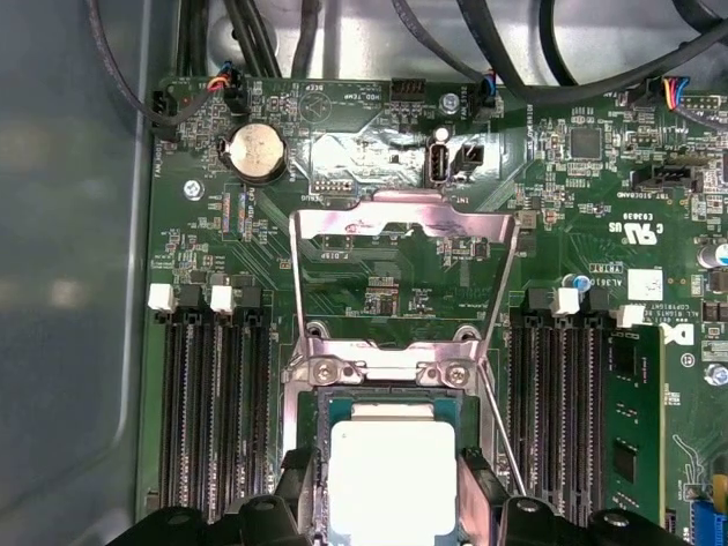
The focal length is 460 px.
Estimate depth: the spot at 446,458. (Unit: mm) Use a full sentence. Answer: The depth of the spot at 446,458 is 147 mm.
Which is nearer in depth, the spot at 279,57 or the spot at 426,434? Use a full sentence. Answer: Out of the spot at 279,57 and the spot at 426,434, closest to the camera is the spot at 426,434.
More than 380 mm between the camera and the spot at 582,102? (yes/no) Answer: No
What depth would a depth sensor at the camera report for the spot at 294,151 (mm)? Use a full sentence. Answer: The z-distance from the camera to the spot at 294,151 is 171 mm.
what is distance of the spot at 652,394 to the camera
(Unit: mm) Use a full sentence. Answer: The range from the camera to the spot at 652,394 is 138 mm.
